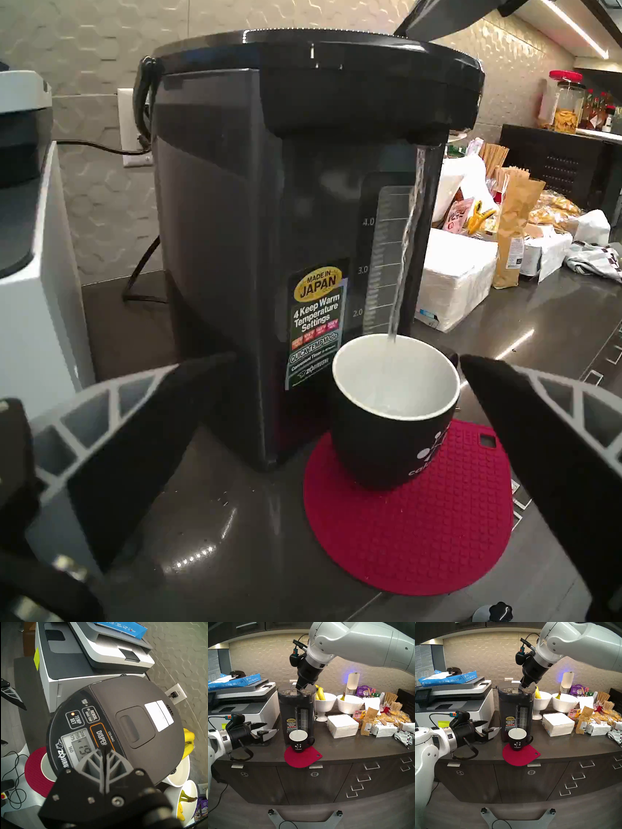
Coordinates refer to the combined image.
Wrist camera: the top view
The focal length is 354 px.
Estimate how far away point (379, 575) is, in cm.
21.9
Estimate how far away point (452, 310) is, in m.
0.52
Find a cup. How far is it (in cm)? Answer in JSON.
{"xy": [389, 433], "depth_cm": 22.7}
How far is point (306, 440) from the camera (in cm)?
30.9
